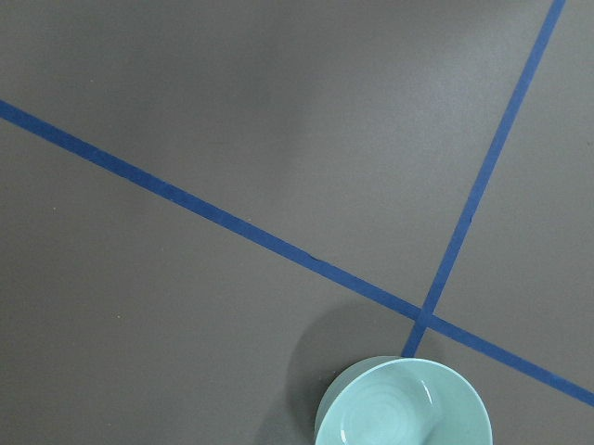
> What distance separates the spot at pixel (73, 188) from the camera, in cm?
The depth is 28.0 cm.
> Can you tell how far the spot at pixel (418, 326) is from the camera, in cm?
It's about 31.9 cm away.
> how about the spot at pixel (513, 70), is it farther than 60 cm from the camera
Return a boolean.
false
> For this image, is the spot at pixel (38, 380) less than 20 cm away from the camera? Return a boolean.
false
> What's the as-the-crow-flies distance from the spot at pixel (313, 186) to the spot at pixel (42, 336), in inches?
8.0 in or so.
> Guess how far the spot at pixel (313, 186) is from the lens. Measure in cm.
Its depth is about 30.7 cm.
